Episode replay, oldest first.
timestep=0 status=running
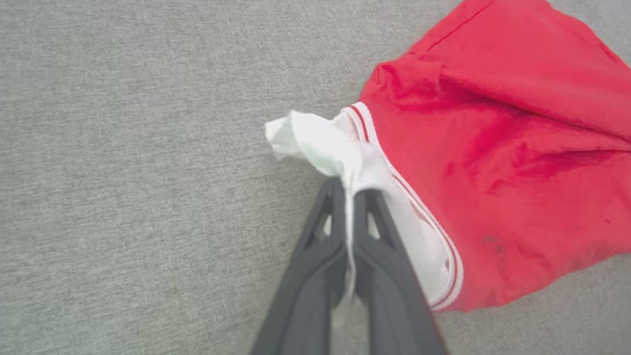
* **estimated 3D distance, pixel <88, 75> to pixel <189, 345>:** 15.4 cm
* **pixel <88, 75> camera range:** 22.6 cm
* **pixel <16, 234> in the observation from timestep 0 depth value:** 18.5 cm
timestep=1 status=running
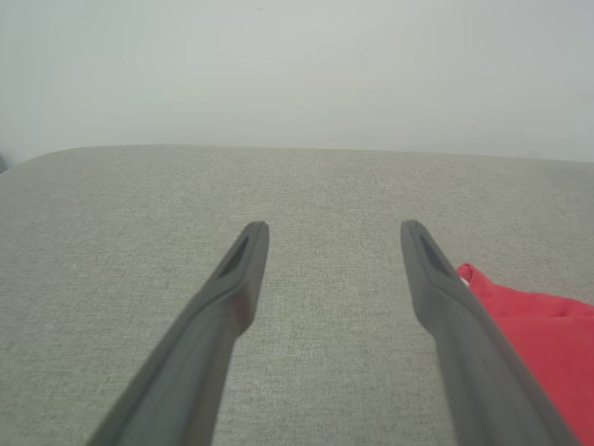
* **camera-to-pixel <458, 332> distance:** 6.5 cm
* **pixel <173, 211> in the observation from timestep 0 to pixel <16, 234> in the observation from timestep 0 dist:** 6.5 cm
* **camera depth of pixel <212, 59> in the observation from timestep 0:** 24.5 cm
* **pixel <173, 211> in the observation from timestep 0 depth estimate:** 20.1 cm
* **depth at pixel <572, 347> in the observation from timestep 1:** 19.3 cm
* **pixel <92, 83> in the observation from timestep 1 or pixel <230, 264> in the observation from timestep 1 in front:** pixel <230, 264> in the observation from timestep 1
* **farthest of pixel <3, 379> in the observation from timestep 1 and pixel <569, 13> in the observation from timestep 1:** pixel <569, 13> in the observation from timestep 1
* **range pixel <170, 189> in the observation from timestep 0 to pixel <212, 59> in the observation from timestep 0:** 8.8 cm
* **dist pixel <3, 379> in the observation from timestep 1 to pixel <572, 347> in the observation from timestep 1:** 34.3 cm
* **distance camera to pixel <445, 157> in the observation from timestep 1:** 45.4 cm
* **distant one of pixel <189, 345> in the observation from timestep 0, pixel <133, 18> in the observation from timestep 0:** pixel <133, 18> in the observation from timestep 0
